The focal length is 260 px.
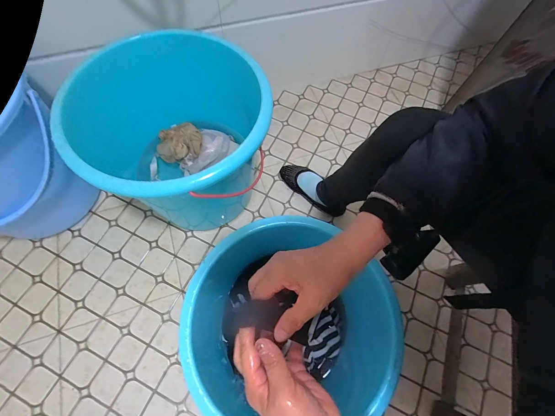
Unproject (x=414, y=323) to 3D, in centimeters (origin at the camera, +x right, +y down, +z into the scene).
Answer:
(36.6, 31.0, 70.3)

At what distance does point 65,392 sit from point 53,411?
3.9cm

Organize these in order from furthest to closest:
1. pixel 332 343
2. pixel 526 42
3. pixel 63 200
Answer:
pixel 526 42
pixel 63 200
pixel 332 343

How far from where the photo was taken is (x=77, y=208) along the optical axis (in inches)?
30.22

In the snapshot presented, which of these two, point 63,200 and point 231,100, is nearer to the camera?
point 231,100

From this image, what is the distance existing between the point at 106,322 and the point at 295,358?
1.949ft

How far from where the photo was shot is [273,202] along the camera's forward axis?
32.18 inches

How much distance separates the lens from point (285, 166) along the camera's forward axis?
2.750 feet

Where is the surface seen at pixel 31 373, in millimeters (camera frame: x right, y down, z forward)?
(-581, 390, 621)

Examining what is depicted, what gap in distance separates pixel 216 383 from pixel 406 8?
117.0 centimetres

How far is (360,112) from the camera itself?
38.74 inches

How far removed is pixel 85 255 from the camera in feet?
2.400

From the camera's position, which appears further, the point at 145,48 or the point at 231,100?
the point at 231,100

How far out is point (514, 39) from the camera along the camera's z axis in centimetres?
82.0

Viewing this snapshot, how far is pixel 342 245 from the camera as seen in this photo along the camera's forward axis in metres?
0.284

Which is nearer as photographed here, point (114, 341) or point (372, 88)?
point (114, 341)

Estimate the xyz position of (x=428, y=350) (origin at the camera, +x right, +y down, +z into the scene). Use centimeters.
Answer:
(38.8, 36.8, 67.7)

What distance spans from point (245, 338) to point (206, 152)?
1.841 ft

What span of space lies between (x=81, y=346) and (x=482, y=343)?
1.026m

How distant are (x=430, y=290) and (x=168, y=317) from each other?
2.328 ft

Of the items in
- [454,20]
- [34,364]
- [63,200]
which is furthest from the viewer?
[454,20]

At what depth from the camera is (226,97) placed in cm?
67.1

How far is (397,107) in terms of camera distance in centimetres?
100.9
